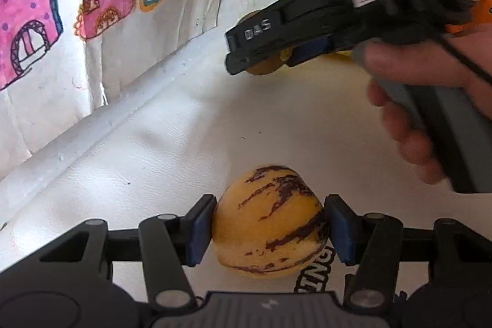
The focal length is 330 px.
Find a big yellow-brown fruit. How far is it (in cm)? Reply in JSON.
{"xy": [270, 228], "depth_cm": 12.2}
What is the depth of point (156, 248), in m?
0.081
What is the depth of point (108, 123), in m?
0.214
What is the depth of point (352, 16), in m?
0.166
